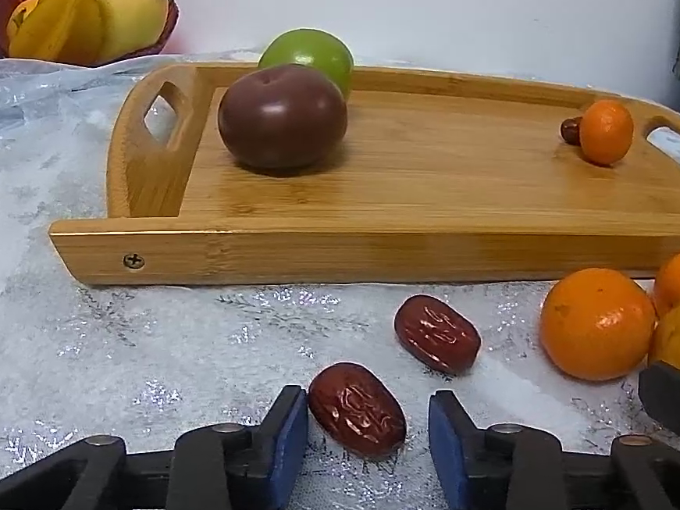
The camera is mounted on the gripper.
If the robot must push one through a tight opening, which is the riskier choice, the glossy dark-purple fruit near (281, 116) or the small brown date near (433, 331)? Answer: the glossy dark-purple fruit
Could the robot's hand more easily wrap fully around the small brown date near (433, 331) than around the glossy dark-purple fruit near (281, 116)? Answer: yes
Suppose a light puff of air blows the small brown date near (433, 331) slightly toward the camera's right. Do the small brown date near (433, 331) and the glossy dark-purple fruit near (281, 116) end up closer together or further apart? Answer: further apart
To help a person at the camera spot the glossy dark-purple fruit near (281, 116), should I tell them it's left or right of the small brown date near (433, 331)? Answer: left
